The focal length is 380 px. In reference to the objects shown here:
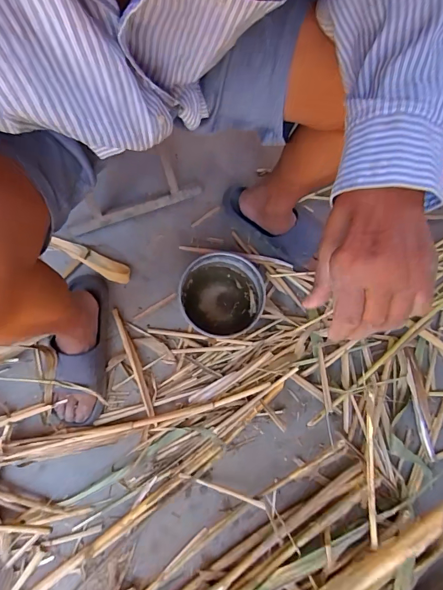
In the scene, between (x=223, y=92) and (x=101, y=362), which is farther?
(x=101, y=362)

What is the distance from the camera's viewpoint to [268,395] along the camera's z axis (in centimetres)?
71.1

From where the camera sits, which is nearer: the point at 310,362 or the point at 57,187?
the point at 57,187

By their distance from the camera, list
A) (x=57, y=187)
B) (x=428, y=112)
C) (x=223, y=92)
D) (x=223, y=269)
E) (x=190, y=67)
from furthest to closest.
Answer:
(x=223, y=269), (x=223, y=92), (x=57, y=187), (x=190, y=67), (x=428, y=112)

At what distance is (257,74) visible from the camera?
44.8 centimetres

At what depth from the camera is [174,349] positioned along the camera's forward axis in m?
0.745

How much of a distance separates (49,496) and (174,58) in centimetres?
70.1

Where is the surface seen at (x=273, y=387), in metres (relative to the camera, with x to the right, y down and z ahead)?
(0.096, 0.171, 0.707)

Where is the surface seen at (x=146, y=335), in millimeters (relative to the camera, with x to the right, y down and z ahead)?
(-147, 80, 750)

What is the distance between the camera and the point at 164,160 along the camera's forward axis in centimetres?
77.5

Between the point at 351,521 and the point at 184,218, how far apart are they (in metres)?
0.666

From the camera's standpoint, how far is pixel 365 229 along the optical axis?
0.915ft

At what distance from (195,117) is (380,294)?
12.55 inches

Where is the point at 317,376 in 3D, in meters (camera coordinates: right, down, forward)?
(0.183, 0.155, 0.728)

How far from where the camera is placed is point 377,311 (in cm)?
29.2

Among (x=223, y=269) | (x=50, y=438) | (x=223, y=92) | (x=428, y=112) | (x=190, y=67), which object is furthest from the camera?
(x=223, y=269)

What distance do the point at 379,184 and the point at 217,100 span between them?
0.295 metres

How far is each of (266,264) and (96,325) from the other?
361 millimetres

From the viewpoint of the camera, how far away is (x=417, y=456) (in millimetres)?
707

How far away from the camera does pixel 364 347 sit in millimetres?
744

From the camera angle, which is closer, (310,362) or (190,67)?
(190,67)

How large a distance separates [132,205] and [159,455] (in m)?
0.499

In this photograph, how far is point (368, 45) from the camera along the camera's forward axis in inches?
12.56
